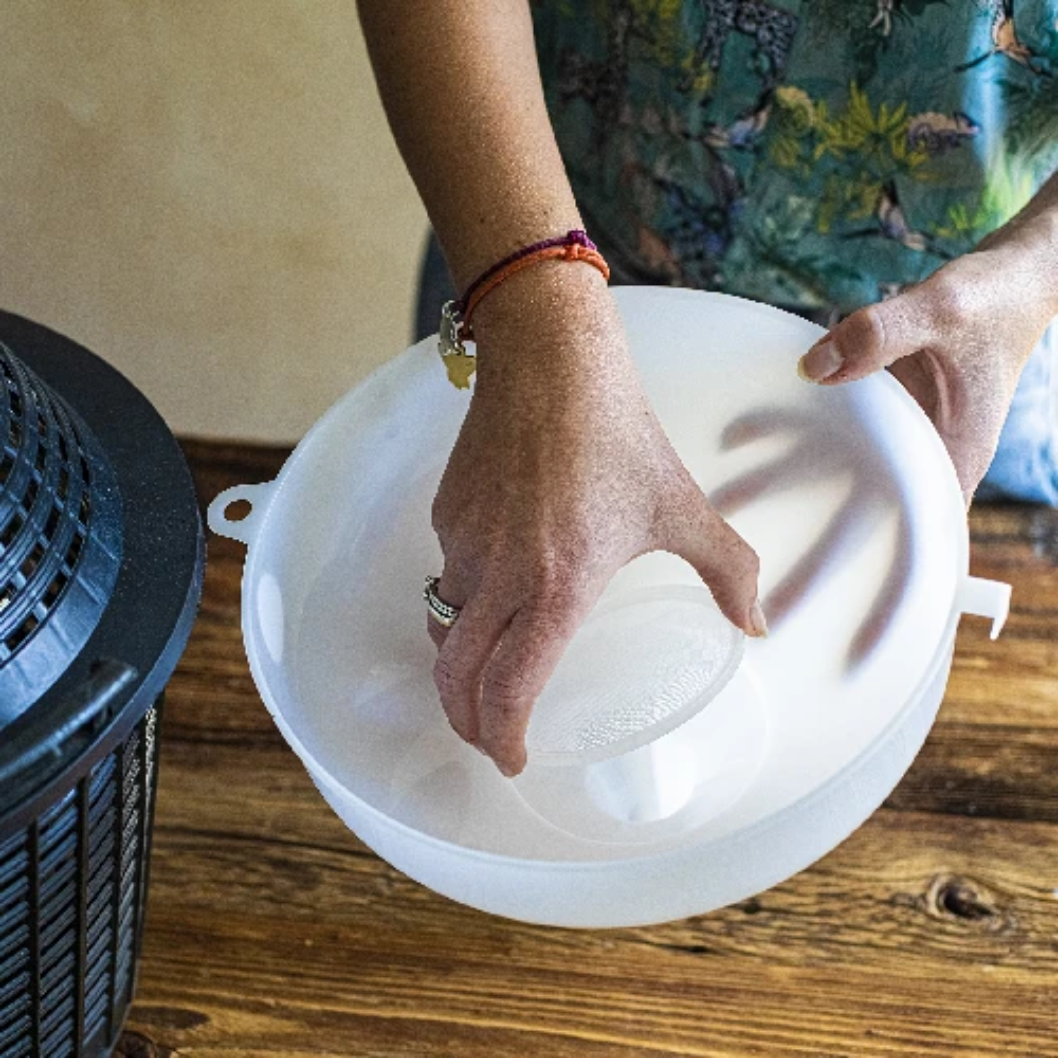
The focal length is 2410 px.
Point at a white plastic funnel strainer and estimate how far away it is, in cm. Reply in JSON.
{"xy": [705, 771], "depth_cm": 76.5}
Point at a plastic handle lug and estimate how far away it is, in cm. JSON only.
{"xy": [240, 523], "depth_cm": 74.8}
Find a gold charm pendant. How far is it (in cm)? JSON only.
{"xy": [453, 348], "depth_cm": 77.0}
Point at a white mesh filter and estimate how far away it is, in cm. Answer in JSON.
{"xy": [633, 676], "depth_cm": 77.9}
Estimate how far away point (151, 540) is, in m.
0.681
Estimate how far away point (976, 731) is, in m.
0.823
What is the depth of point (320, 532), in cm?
77.7
